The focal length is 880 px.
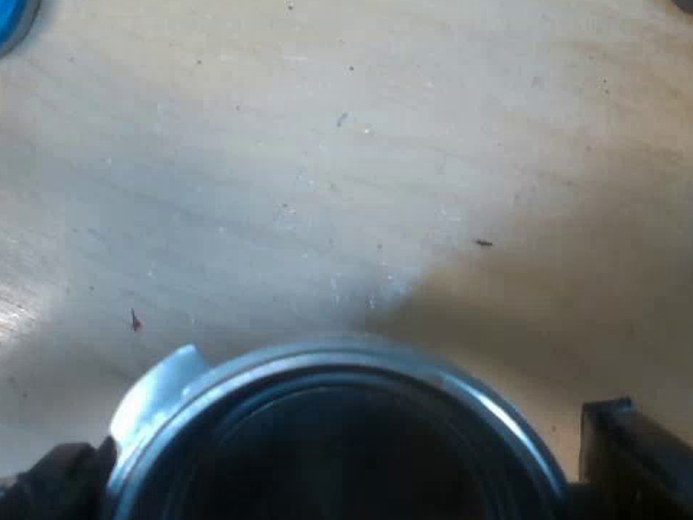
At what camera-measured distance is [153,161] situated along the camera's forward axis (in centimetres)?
25.4

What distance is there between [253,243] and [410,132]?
54 millimetres

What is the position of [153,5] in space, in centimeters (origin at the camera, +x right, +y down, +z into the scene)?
(-5.5, -7.2, 25.3)

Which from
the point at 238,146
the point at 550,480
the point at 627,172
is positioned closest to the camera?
the point at 550,480

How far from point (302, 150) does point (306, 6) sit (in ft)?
0.13

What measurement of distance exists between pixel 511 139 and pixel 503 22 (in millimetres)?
30

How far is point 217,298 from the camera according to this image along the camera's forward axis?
0.823 ft

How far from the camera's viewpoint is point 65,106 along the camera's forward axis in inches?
10.20

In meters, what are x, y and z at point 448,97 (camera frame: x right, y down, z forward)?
(0.027, -0.043, 0.236)

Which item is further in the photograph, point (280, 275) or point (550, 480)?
point (280, 275)

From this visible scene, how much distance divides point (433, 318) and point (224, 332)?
6.0cm

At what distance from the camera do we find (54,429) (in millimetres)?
262

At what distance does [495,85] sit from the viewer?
23.4 cm

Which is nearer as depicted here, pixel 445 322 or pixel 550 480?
pixel 550 480

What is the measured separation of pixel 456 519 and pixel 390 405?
0.059 feet

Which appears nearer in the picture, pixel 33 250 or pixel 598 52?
pixel 598 52

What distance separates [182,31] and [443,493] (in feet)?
0.57

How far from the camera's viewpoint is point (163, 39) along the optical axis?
0.828ft

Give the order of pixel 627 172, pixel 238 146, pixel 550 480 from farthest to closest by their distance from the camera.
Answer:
pixel 238 146 → pixel 627 172 → pixel 550 480

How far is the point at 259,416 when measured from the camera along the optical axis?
0.12m

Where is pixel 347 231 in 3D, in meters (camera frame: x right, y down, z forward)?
(0.000, -0.008, 0.243)

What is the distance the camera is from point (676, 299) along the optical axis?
22.6 centimetres

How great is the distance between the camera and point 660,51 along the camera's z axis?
225 mm
